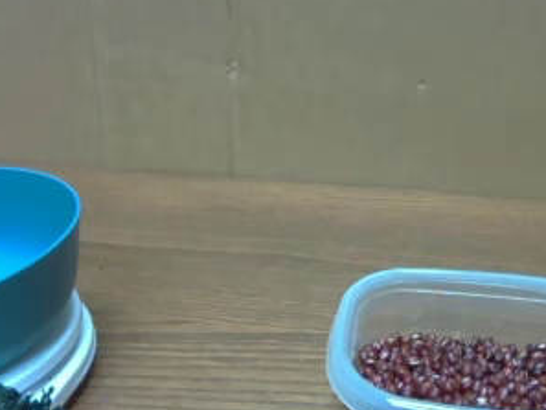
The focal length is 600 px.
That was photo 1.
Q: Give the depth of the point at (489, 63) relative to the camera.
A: 55.2 cm
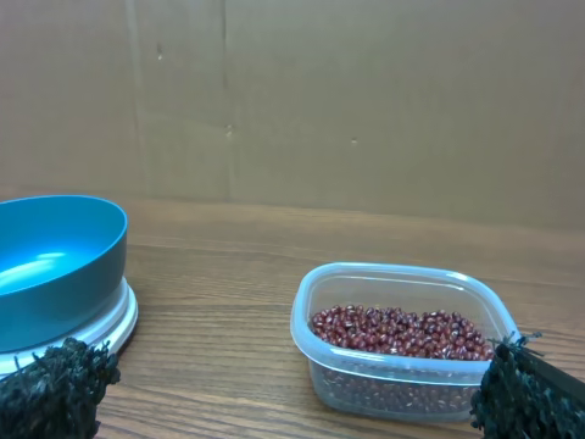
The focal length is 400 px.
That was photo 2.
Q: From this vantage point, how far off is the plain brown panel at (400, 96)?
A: 55.3 cm
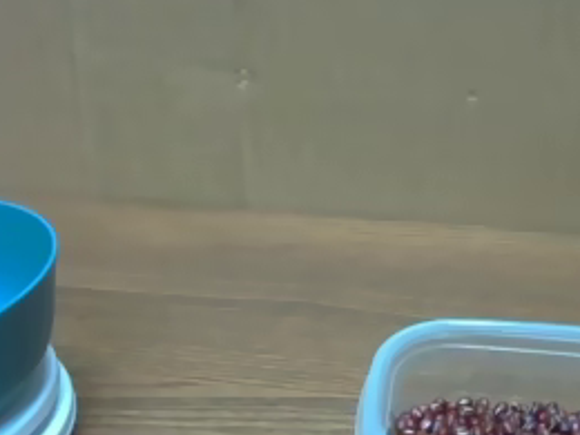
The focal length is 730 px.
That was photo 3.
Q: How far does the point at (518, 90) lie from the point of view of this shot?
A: 56.8 cm
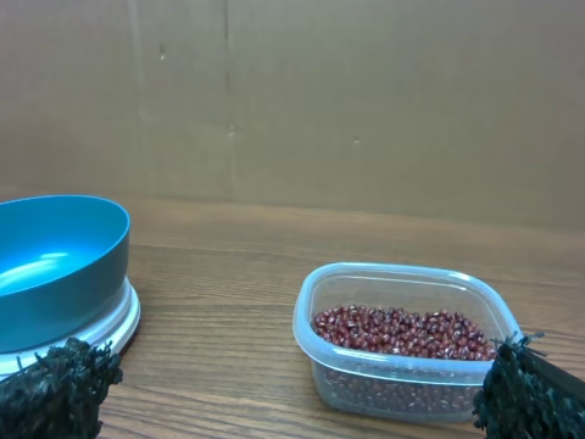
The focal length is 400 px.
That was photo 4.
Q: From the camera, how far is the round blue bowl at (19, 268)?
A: 37.9 cm
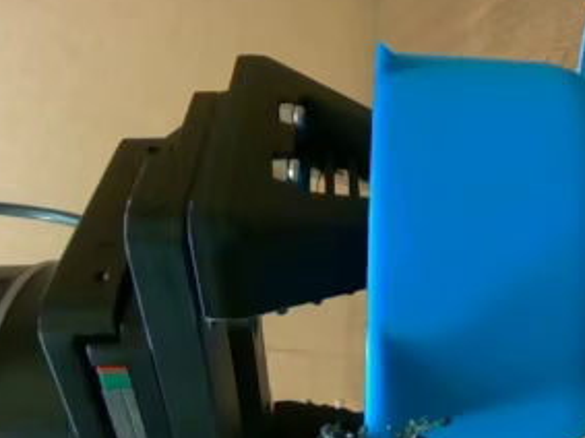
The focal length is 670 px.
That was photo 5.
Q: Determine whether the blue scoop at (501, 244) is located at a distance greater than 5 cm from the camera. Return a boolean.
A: true
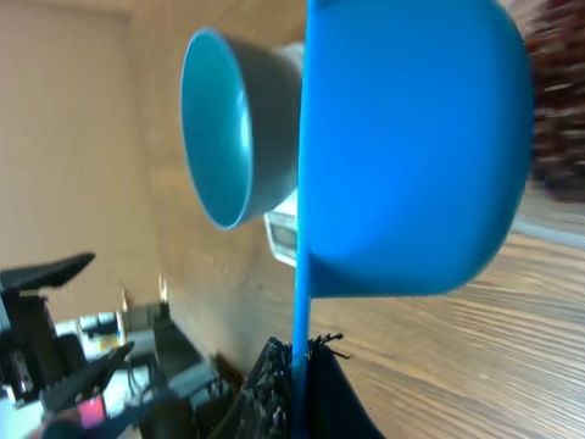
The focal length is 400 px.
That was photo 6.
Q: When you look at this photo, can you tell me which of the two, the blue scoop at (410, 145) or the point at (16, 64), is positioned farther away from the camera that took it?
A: the point at (16, 64)
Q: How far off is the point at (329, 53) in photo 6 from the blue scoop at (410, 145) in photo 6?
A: 2.6 cm
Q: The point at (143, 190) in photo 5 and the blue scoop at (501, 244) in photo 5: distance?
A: 5.8 cm
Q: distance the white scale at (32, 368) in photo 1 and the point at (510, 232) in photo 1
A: 40.3 cm
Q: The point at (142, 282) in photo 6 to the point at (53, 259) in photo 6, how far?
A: 23.5 cm
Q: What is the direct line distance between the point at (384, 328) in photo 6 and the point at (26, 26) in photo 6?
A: 96.7 cm
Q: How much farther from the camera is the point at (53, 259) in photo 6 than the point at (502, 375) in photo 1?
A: 69.7 cm
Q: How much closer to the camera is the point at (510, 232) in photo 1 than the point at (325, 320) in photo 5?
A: 46.8 cm
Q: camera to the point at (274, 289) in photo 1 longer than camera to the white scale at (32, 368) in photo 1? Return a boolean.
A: true
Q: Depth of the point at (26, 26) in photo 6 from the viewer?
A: 85.3 cm
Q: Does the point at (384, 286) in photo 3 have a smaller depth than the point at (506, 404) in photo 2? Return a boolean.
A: false
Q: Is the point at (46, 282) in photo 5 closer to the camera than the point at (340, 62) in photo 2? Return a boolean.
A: true
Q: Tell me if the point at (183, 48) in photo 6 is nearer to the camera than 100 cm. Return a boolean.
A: true
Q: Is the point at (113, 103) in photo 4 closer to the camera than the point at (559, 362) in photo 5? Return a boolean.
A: false
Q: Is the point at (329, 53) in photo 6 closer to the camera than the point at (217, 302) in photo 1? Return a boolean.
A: true
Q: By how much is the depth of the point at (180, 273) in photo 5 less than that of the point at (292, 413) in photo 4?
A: 18.4 cm
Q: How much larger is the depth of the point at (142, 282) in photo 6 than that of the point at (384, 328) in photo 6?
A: 79.5 cm
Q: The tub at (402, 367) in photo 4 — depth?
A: 24.2 cm
